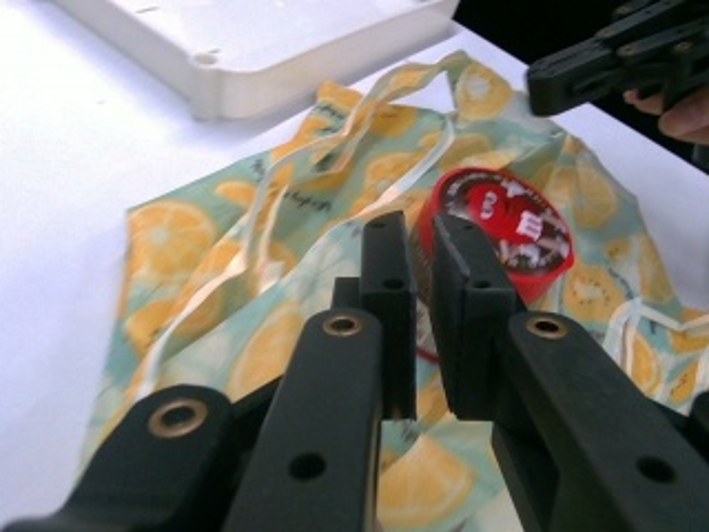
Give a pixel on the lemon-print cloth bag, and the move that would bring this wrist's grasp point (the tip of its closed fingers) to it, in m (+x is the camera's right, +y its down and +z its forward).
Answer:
[204,267], offset (-0.070, 0.005, 0.084)

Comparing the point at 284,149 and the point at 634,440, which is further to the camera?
the point at 284,149

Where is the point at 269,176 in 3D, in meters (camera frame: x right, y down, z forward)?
(-0.038, -0.040, 0.220)

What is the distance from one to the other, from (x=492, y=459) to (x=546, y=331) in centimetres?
12.1

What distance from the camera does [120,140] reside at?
0.917ft

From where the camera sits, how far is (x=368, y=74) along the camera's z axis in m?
0.38

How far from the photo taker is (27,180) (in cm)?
24.7

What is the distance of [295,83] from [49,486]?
26.0 centimetres

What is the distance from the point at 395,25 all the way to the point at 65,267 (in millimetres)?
301

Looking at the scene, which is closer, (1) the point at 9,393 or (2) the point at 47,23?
(1) the point at 9,393

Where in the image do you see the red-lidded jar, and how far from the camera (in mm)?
(504, 229), 189 mm

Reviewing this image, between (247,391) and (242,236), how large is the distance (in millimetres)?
81

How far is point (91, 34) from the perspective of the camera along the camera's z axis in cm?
33.4

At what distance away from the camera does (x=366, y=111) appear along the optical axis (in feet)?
0.90

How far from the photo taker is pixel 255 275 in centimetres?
19.0

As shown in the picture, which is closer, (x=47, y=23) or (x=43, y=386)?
(x=43, y=386)

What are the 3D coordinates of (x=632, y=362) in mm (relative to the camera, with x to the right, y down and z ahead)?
(154, 53, 256)

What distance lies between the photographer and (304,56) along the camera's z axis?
1.032 feet

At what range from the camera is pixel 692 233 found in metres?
0.36
